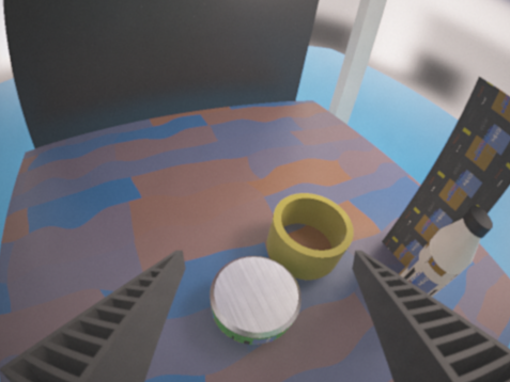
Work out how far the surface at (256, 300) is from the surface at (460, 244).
19.6 cm
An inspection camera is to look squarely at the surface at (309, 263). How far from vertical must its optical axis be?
90 degrees
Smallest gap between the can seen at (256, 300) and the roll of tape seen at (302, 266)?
1.2 cm
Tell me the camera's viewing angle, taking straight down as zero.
48 degrees
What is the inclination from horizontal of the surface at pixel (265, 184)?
0 degrees
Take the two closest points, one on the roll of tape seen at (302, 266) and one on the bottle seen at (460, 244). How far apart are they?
7.5 cm
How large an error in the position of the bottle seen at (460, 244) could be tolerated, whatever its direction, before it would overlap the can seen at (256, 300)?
12.4 cm
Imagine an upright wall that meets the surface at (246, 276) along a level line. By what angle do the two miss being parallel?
90 degrees
